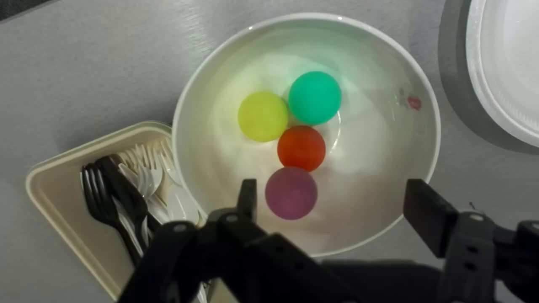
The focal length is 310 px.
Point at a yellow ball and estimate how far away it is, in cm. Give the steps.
Pixel: (263, 116)
Edge pixels: (237, 116), (288, 116)
Size in pixels = 288 - 237 = 51 px
Actual size ~ 4.0 cm
Distance = focal length * actual size / size in pixels = 310 * 4.0 / 51 = 24.3 cm
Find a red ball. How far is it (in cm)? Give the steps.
Pixel: (301, 148)
Edge pixels: (278, 142), (325, 152)
Size in pixels = sqrt((325 - 278)**2 + (152 - 142)**2) = 48 px
Actual size ~ 3.9 cm
Distance = focal length * actual size / size in pixels = 310 * 3.9 / 48 = 25.2 cm
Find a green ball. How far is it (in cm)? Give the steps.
Pixel: (314, 97)
Edge pixels: (314, 71), (314, 125)
Size in pixels = 125 - 71 = 54 px
Actual size ~ 4.0 cm
Distance = focal length * actual size / size in pixels = 310 * 4.0 / 54 = 23.0 cm
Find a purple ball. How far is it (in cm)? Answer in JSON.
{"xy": [291, 193], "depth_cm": 22.2}
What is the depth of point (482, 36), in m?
0.227
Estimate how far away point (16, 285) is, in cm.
37.9
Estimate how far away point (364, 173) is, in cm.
26.1
